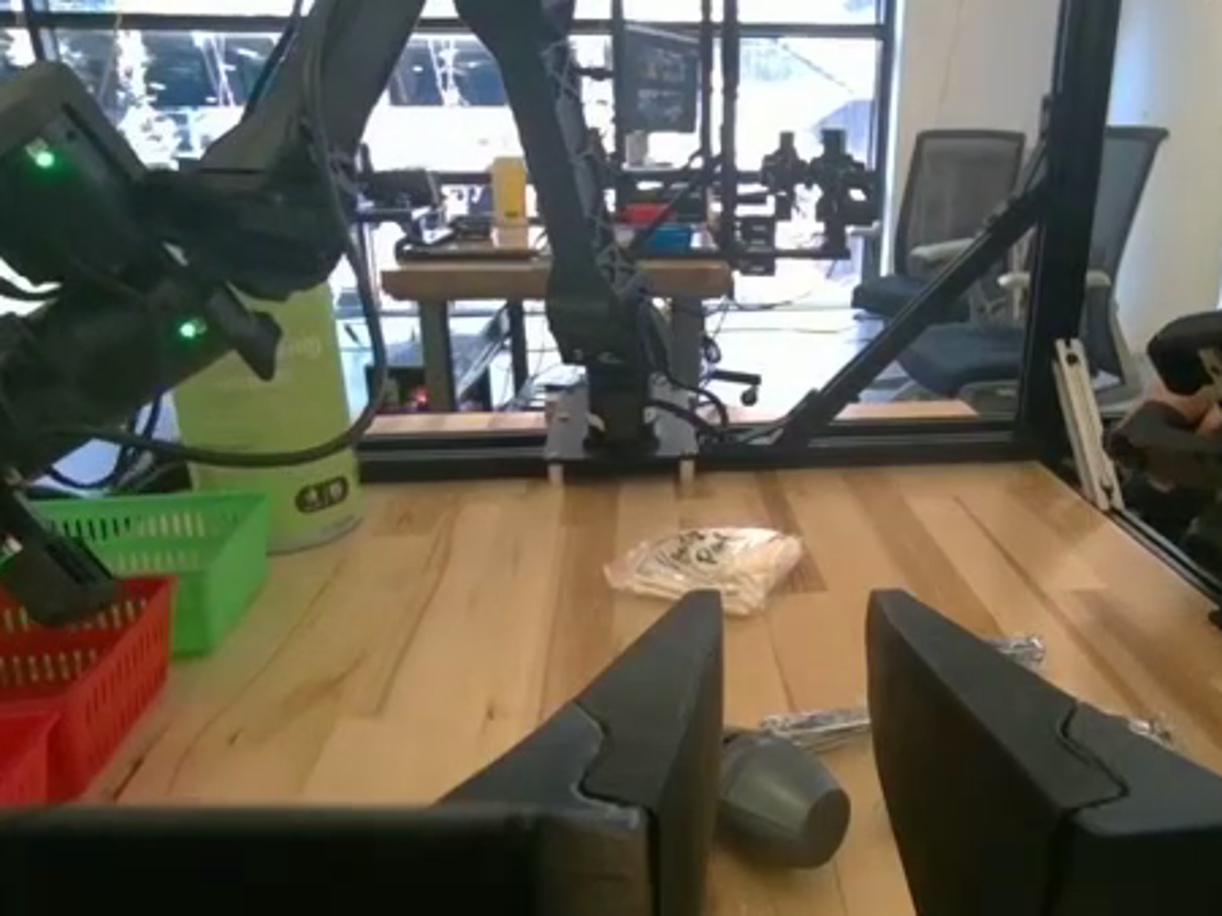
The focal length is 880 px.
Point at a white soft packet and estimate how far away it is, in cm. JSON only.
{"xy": [735, 559], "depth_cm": 54.5}
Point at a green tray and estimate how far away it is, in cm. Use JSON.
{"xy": [188, 537], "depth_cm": 54.5}
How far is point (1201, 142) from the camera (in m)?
3.917
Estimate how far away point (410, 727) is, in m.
0.419
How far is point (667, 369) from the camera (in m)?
0.734
